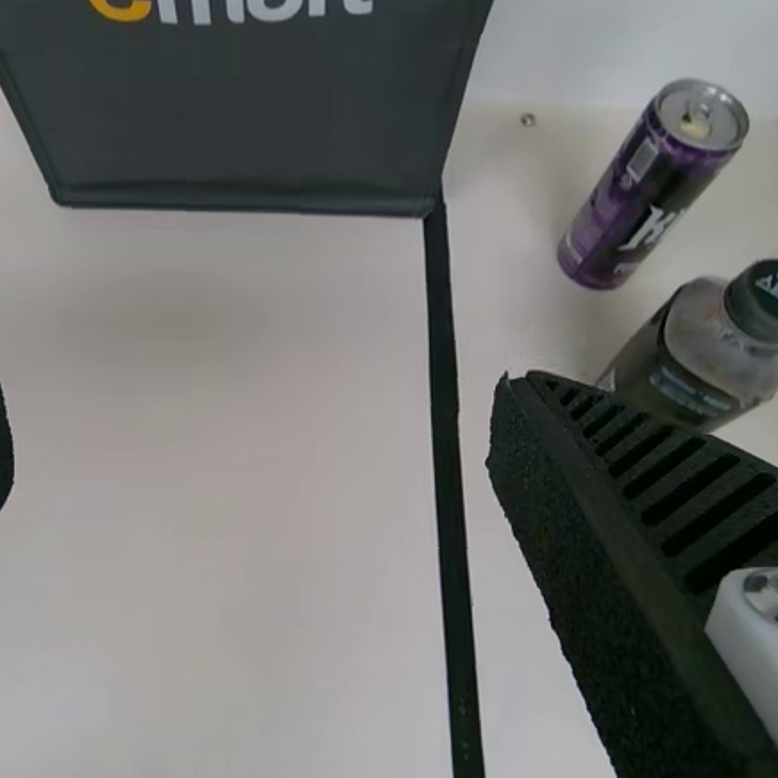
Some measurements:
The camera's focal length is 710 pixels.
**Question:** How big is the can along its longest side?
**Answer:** about 0.157 m

